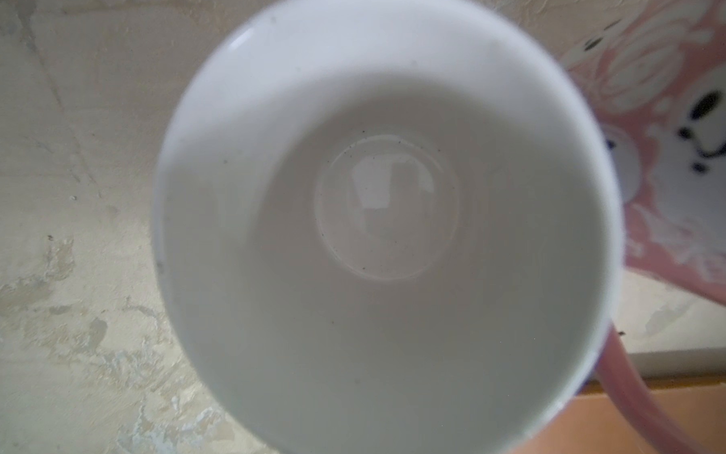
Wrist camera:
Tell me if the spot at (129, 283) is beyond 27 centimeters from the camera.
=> nope
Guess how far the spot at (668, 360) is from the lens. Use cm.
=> 18.3
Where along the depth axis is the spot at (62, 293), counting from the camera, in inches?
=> 5.8
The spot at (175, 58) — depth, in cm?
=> 12.9
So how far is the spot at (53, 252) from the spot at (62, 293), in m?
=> 0.022
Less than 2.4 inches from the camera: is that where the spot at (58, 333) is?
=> nope
